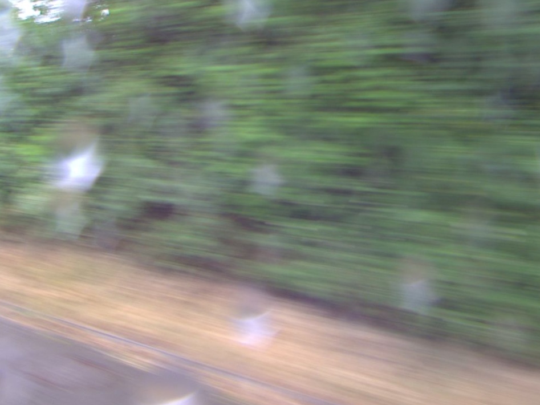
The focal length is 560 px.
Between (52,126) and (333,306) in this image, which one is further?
(52,126)

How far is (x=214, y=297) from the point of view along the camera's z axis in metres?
5.80

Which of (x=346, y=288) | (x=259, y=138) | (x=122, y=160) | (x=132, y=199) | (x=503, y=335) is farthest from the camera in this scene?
(x=122, y=160)

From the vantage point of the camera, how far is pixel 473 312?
4647 millimetres

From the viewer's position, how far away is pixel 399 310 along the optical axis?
180 inches

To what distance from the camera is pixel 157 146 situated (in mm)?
6483

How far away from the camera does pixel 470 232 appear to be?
486cm

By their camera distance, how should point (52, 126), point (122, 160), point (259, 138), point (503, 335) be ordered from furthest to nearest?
point (52, 126), point (122, 160), point (259, 138), point (503, 335)

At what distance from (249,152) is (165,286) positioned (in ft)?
5.67

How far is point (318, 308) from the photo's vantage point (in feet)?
17.5

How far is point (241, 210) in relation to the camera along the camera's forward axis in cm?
668

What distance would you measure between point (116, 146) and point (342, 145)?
386 centimetres

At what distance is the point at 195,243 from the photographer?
5.92 metres

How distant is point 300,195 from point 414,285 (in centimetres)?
143

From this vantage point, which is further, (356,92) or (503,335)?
(356,92)

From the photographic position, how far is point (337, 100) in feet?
17.9

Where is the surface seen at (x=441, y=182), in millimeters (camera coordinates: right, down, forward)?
(1433, -160, 4792)

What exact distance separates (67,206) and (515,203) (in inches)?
194

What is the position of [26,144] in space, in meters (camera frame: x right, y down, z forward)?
(-3.48, -0.80, 7.94)

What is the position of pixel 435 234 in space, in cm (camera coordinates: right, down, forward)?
(145, 27, 503)

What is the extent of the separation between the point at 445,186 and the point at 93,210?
4331mm

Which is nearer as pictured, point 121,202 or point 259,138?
point 259,138

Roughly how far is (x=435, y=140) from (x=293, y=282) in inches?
70.6
